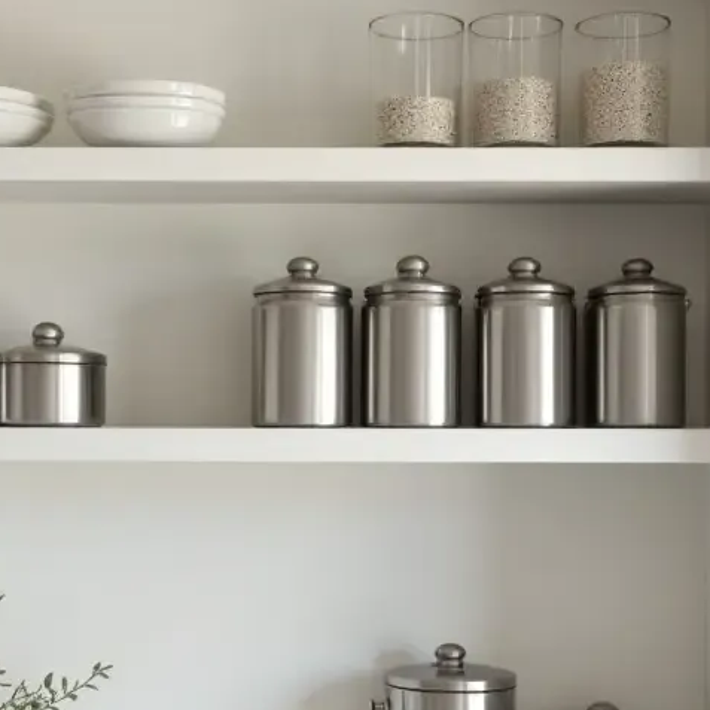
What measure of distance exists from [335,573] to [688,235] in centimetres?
70

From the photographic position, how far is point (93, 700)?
2.29 meters

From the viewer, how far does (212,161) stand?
2079mm

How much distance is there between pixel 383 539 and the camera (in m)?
2.34

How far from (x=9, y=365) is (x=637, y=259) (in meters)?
0.86

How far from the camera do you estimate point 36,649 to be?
2295 millimetres

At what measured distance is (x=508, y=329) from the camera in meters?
2.16

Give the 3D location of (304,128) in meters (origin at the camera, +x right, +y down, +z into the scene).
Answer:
(-0.07, -0.33, 2.37)

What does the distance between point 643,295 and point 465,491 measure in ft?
1.30

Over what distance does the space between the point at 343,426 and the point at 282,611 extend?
0.34m

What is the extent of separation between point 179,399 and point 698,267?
77cm

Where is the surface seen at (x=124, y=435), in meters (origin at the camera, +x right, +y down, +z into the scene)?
(-0.29, 0.10, 2.06)

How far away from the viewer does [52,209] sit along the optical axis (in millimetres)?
2327

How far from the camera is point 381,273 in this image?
2.36 meters

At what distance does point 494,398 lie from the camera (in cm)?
216

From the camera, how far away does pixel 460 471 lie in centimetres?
236

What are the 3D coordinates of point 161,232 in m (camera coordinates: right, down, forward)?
(-0.28, -0.18, 2.34)

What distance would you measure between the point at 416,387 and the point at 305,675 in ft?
1.59
